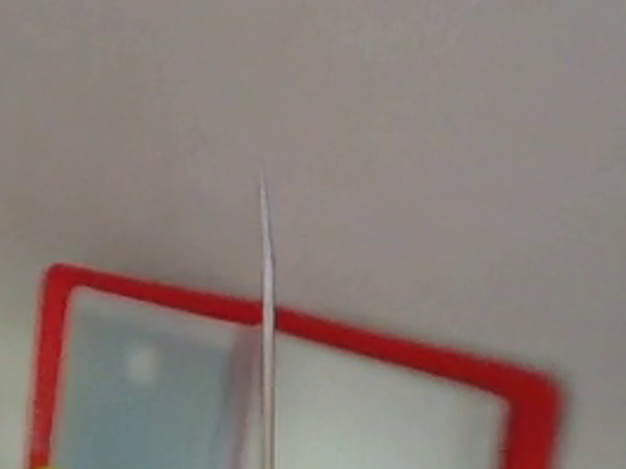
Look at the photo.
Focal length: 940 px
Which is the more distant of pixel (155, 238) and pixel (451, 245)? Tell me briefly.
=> Looks like pixel (155, 238).
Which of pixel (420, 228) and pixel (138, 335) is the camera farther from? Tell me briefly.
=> Pixel (138, 335) is farther.
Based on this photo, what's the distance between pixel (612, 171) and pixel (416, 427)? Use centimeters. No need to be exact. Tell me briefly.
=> roughly 8 centimetres
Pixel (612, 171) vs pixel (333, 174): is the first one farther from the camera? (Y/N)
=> N.
